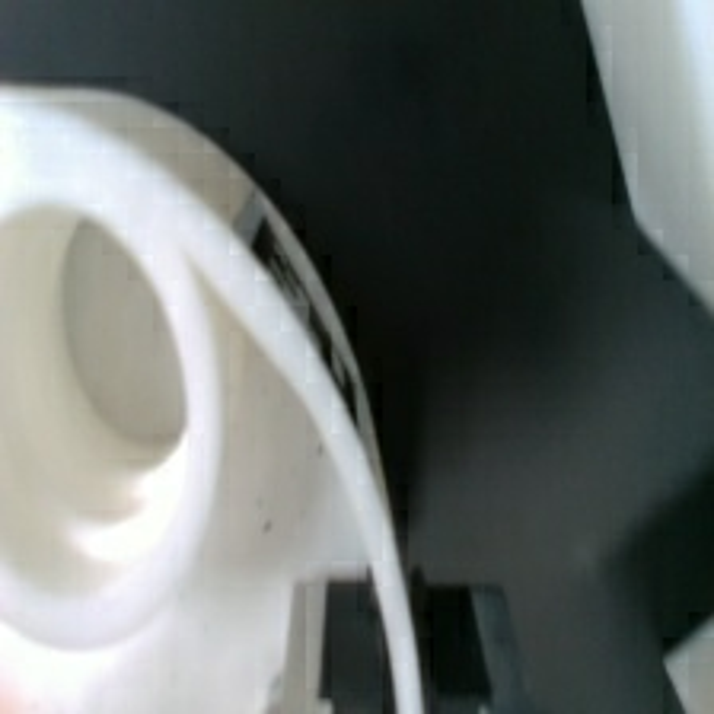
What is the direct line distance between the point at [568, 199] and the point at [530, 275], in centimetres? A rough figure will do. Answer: Straight line: 1 cm.
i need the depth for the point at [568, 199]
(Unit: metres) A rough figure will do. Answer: 0.09 m from the camera.
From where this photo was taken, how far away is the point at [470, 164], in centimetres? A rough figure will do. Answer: 9 cm from the camera.
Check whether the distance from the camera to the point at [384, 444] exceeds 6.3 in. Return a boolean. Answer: False
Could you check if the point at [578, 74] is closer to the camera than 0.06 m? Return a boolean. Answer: False
